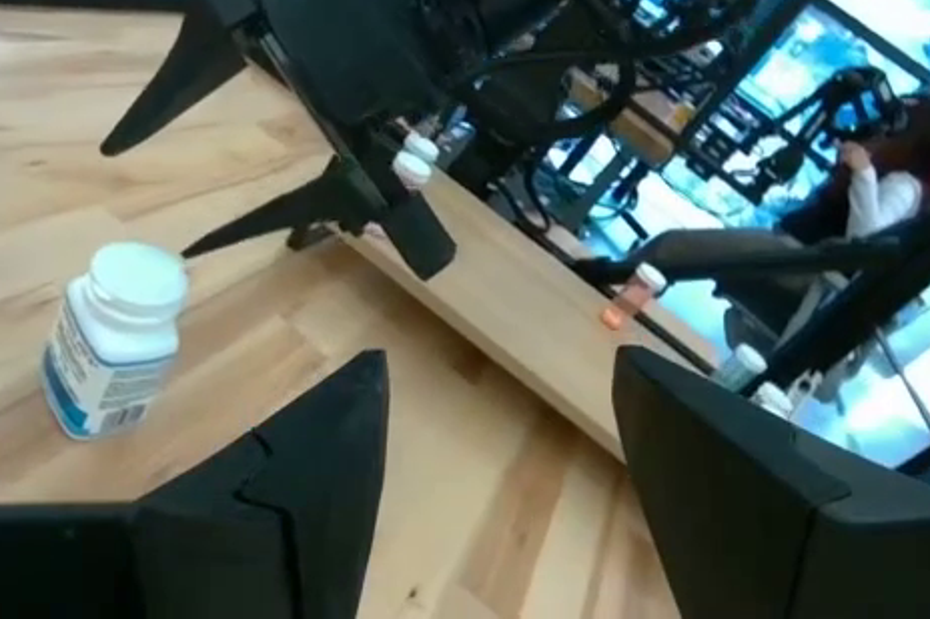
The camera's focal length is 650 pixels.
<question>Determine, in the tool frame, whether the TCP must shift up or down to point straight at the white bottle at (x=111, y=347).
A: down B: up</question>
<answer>A</answer>
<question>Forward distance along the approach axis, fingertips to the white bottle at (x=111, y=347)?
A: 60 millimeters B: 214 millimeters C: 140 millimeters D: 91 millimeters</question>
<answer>C</answer>
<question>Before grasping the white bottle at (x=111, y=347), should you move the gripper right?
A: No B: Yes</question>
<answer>A</answer>
